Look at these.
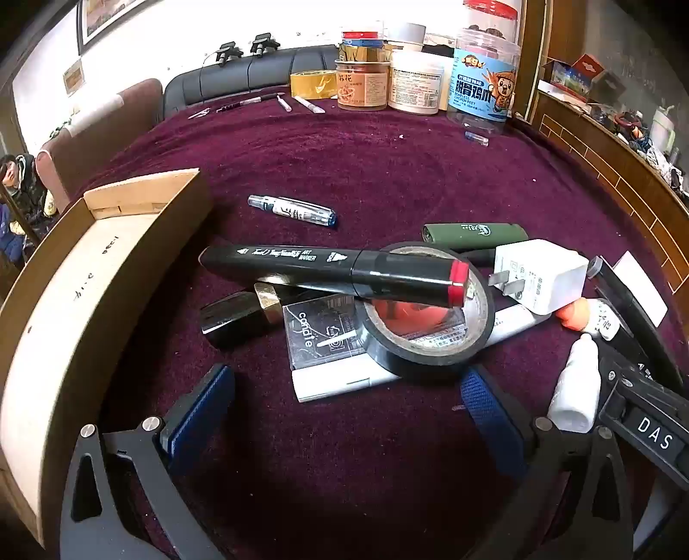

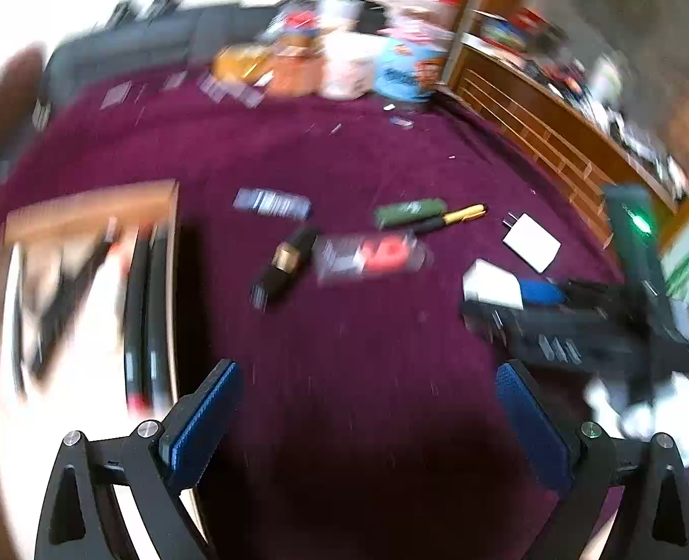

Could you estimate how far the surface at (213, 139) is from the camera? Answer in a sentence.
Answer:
The distance from the camera to the surface at (213, 139) is 31.8 cm.
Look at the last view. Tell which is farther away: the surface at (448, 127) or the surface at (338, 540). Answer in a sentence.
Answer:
As for the surface at (448, 127) and the surface at (338, 540), the farther away is the surface at (448, 127).
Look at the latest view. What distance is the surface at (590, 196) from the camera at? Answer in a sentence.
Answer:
The camera depth at the surface at (590, 196) is 72.2 cm.
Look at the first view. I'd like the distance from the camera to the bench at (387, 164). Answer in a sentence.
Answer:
The bench at (387, 164) appears at a camera distance of 21.8 cm.
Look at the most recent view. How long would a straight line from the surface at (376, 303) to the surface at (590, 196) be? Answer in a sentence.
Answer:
Measured in 3D, the distance from the surface at (376, 303) to the surface at (590, 196) is 93.8 cm.
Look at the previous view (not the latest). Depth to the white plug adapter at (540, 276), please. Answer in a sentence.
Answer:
The distance from the camera to the white plug adapter at (540, 276) is 10.2 cm.
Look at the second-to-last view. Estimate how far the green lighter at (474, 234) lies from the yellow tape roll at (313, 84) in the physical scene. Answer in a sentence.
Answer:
The distance separating the yellow tape roll at (313, 84) and the green lighter at (474, 234) is roughly 41.6 cm.
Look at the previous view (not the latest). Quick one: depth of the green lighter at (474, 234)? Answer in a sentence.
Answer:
The z-distance from the camera to the green lighter at (474, 234) is 14.7 cm.
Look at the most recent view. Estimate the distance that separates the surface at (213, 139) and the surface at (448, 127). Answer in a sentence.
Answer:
Between the surface at (213, 139) and the surface at (448, 127), the distance is 35.8 cm.
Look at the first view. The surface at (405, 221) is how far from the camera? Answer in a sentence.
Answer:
The distance between the camera and the surface at (405, 221) comes out to 17.0 cm.
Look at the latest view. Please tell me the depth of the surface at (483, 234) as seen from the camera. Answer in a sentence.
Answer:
Looking through the camera, the surface at (483, 234) is about 29.8 cm away.
